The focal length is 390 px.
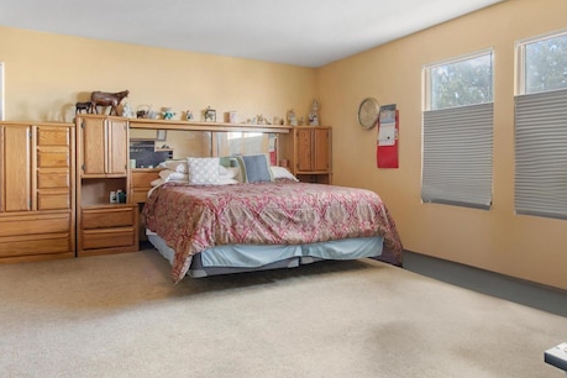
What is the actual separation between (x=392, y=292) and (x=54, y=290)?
2.81 m

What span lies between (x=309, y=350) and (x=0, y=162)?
12.6 ft

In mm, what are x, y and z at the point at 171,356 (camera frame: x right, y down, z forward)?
(-624, 931, 2320)

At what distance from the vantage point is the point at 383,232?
392 centimetres

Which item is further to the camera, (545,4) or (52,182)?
(52,182)

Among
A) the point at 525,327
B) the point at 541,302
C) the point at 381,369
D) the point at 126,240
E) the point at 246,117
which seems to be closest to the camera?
the point at 381,369

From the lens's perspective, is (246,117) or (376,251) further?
(246,117)

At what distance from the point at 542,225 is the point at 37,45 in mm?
5685

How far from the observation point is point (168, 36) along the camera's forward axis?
4.79m

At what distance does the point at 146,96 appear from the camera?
5246 millimetres

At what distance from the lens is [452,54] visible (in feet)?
13.4

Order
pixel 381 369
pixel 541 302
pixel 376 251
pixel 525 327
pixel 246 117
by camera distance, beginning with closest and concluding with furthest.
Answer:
pixel 381 369, pixel 525 327, pixel 541 302, pixel 376 251, pixel 246 117

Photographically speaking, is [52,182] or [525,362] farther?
[52,182]

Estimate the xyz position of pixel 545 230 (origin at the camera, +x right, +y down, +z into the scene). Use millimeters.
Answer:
(2277, 356, 3347)

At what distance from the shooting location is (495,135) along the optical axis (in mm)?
3700

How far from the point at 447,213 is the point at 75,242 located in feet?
13.7

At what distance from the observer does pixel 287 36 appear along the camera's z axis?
4723 millimetres

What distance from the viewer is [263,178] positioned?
524 centimetres

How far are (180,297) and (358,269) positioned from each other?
68.5 inches

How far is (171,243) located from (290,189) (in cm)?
131

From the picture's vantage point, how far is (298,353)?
231 cm

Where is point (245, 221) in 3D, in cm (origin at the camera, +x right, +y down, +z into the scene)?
(-31, 27, 334)

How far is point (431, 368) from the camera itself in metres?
2.12
